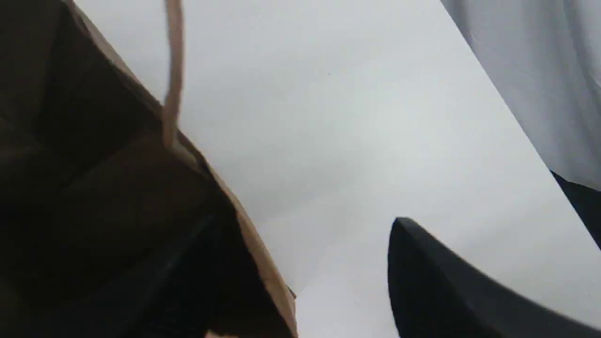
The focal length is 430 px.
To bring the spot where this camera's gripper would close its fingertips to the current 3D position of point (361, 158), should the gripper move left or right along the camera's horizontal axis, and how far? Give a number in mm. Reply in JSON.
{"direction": "right", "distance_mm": 57}

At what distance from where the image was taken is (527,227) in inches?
16.55

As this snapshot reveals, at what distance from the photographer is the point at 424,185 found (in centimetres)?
42.3

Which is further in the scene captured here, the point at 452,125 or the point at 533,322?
the point at 452,125

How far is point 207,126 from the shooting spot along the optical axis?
0.417m

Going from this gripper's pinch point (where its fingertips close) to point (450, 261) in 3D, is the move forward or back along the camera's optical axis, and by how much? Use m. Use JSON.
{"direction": "back", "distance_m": 0.029}

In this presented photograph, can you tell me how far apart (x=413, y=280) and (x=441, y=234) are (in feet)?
1.087

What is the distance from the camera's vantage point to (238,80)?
0.437 metres

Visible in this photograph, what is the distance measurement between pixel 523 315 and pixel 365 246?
33.4cm

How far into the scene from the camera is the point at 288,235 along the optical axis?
0.391 metres

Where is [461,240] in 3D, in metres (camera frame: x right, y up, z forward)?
(0.149, -0.092, 0.408)

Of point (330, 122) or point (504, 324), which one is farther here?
point (330, 122)

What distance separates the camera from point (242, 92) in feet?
1.421

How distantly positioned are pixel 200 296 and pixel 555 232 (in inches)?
16.64

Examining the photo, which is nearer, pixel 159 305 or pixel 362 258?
pixel 159 305

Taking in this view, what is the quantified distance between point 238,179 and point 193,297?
0.310 metres

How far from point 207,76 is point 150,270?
0.368 metres

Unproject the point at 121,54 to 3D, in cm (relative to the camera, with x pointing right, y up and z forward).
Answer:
(-18.4, 9.0, 43.2)

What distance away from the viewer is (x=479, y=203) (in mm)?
423

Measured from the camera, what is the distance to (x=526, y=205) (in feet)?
1.406

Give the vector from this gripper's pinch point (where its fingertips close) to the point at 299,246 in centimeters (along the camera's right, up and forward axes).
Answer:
(-0.5, -6.4, 26.8)

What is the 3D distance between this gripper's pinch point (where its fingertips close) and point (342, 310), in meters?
0.281

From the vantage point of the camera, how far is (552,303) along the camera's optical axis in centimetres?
39.7

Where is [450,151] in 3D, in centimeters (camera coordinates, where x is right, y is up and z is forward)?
(15.0, -0.7, 43.9)

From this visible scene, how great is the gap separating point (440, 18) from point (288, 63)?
0.622ft
